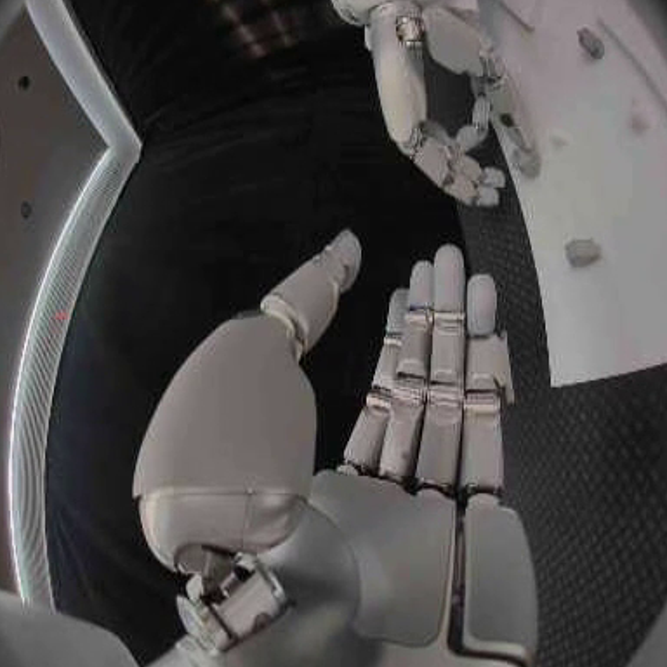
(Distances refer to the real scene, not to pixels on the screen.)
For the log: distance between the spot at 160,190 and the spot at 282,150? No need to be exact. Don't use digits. Seventy-nine centimetres
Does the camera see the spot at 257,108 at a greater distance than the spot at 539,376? Yes
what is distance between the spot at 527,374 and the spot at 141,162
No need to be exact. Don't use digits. Two hundred twenty-eight centimetres
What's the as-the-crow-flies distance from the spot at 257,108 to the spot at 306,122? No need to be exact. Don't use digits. Forty-seven centimetres
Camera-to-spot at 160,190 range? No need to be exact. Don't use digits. One hundred eleven centimetres
